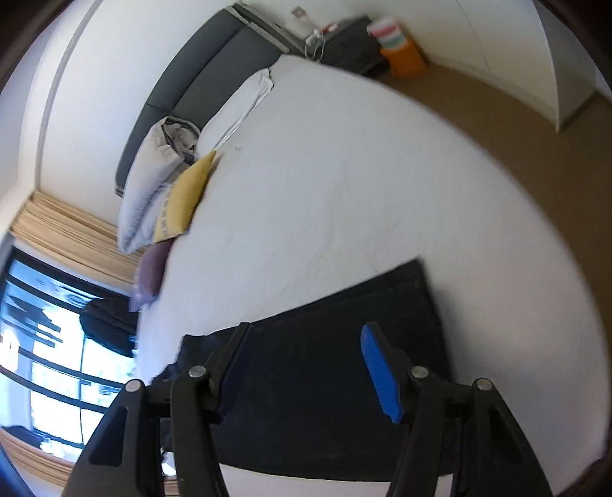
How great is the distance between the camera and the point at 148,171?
116.9cm

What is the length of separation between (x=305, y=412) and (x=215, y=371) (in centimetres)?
17.8

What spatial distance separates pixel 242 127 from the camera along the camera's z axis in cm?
96.4

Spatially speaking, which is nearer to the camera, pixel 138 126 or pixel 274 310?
pixel 274 310

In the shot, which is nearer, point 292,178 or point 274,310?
point 274,310

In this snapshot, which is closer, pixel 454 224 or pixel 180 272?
pixel 454 224

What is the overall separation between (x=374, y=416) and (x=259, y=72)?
176.6 centimetres

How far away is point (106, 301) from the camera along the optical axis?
5.353 ft

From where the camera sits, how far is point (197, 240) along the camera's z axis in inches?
29.37

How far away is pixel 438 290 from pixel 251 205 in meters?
0.45

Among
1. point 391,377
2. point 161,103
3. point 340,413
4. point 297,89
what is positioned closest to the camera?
point 391,377

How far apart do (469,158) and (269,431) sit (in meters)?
0.39

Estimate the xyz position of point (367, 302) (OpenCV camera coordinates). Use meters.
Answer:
(0.057, 0.034, 0.214)

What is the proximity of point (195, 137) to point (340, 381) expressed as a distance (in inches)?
72.20

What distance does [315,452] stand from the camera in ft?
0.60

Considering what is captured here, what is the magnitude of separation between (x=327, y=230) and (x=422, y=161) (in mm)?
158

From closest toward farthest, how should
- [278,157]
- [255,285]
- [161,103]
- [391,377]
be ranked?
[391,377] → [255,285] → [278,157] → [161,103]

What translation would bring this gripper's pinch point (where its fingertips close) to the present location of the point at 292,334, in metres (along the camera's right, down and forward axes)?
(-0.017, 0.042, 0.134)

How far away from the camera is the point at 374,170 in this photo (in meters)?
0.29

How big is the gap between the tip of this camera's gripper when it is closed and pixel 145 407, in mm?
93

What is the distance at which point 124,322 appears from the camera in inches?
64.83

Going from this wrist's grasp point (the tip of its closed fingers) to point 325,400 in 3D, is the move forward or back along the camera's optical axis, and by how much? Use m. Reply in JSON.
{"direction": "forward", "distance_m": 0.074}

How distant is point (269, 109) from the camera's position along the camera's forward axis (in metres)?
0.79

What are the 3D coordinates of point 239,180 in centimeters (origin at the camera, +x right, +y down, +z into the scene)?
(-20.1, -25.5, 65.4)

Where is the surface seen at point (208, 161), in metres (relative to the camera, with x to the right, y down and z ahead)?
(-0.456, -0.485, 0.951)

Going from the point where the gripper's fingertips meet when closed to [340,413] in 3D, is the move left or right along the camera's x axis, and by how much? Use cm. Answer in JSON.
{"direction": "right", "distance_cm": 3.1}

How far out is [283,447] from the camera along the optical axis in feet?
0.68
